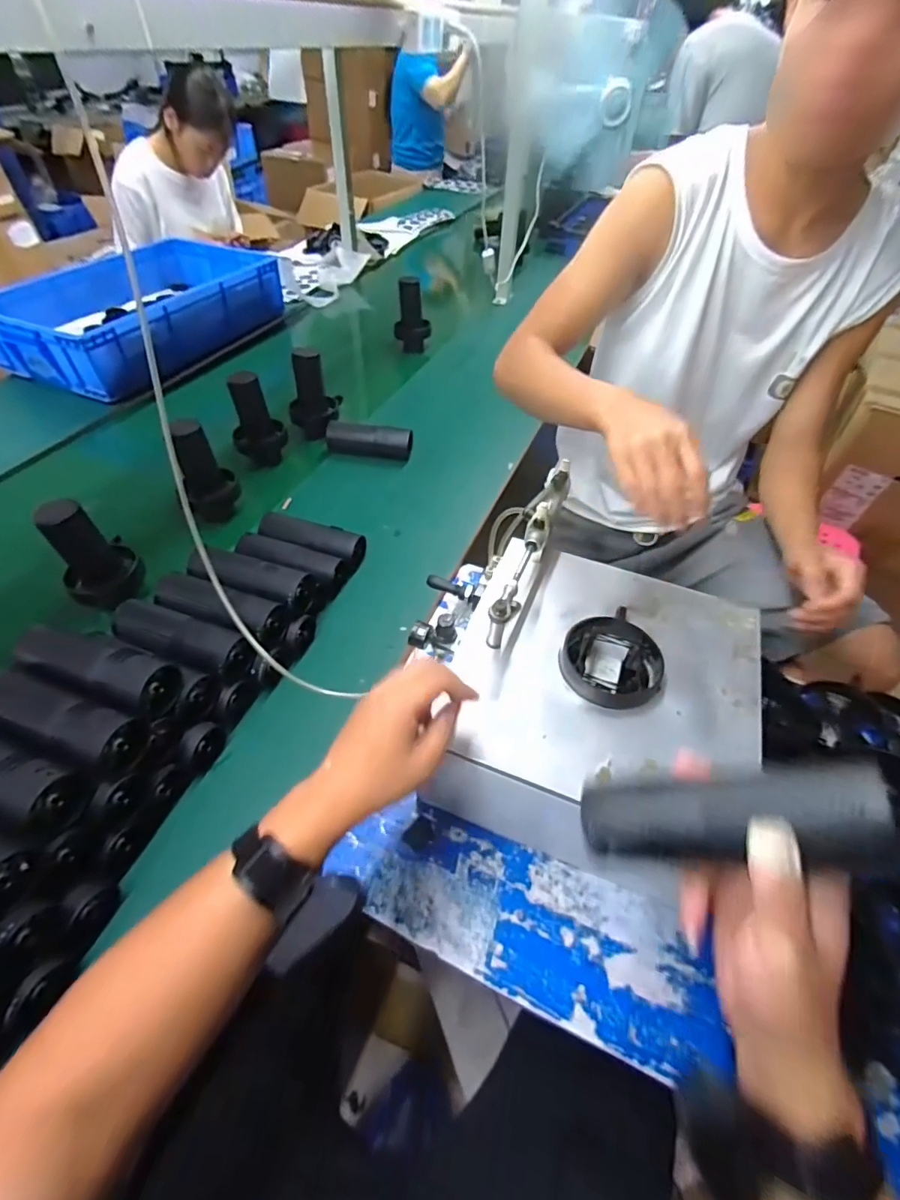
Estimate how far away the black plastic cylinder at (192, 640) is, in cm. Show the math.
Opposite edges: (114, 614), (253, 662)
True size ≈ 17.4 cm
Size in pixels = √((253 − 114)² + (662 − 614)²) = 147 px
Focal length ≈ 510 px
Depth = focal length × true size ÷ size in pixels = 510 × 17.4 ÷ 147 = 60.4 cm
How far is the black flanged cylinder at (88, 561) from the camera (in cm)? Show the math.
Opposite edges: (42, 504), (135, 598)
True size ≈ 17.9 cm
Size in pixels = √((135 − 42)² + (598 − 504)²) = 132 px
Depth = focal length × true size ÷ size in pixels = 510 × 17.9 ÷ 132 = 69.2 cm
